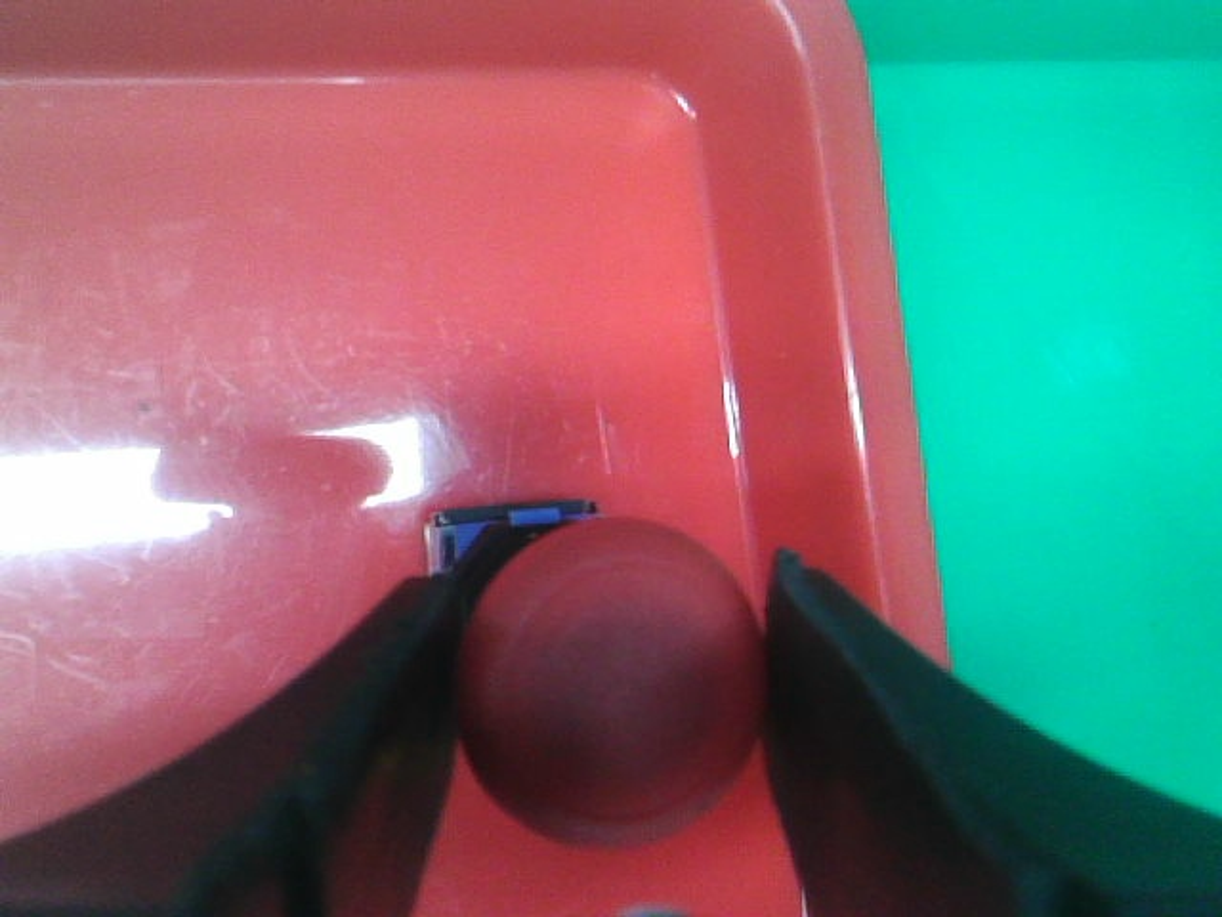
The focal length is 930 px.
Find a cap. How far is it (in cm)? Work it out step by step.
Pixel: (611, 694)
Endpoints: (611, 518), (611, 843)
Apparent size = 843 - 518 = 325 px
Physical size ≈ 3.7 cm
Depth = focal length · physical size / apparent size = 930 · 3.7 / 325 = 10.6 cm
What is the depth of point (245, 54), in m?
0.169
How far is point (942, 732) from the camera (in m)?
0.079
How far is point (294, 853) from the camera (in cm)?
6.8
